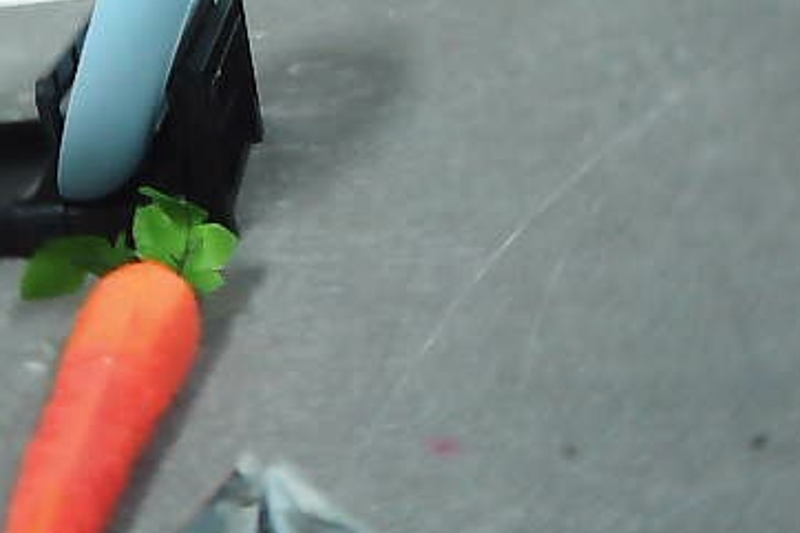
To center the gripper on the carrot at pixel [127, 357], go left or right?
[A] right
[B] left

B

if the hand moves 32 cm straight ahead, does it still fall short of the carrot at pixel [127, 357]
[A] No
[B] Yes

A

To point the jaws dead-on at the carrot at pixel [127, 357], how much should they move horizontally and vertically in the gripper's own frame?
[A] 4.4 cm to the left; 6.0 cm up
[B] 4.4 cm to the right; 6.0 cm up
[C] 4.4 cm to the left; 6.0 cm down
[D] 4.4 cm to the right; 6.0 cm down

C

